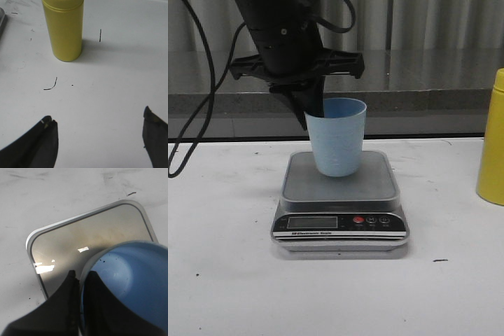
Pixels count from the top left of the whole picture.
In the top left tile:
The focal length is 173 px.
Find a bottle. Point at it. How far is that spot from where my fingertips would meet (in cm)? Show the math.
Where the fingertips would meet: at (100, 127), depth: about 11.7 cm
Bottle: at (63, 31), depth: about 28.7 cm
Ahead = object depth - fingertip depth = 28.7 - 11.7 = 17.0 cm
Right of the fingertips: about -5.7 cm
Down from the fingertips: about -11.2 cm
Total distance = sqrt(ahead^2 + right^2 + down^2) = sqrt(17.0^2 + (-5.7)^2 + (-11.2)^2) = 21.1 cm
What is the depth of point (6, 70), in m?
0.351
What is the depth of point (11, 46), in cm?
37.5
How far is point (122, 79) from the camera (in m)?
0.373
